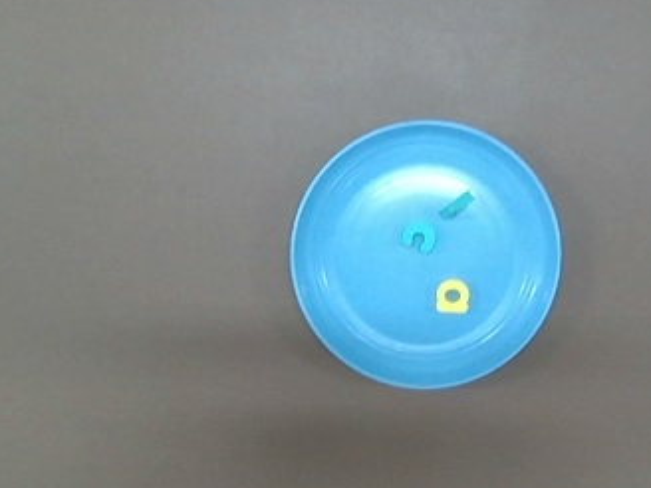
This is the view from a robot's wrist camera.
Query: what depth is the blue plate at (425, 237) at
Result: That's 22.7 inches.
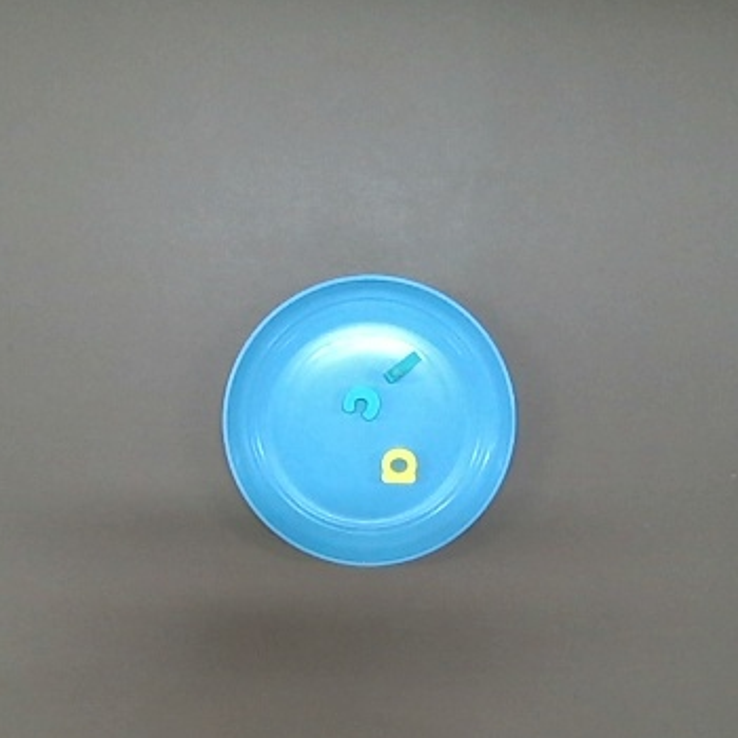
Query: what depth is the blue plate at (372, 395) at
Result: That's 22.3 inches.
